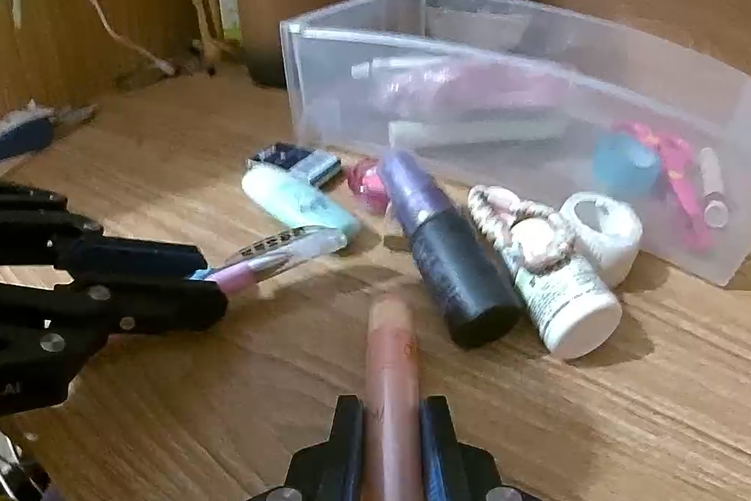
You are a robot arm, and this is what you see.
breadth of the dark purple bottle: 2.4 centimeters.
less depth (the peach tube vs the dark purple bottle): The peach tube.
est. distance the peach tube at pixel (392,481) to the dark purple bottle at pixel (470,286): 7.0 centimeters.
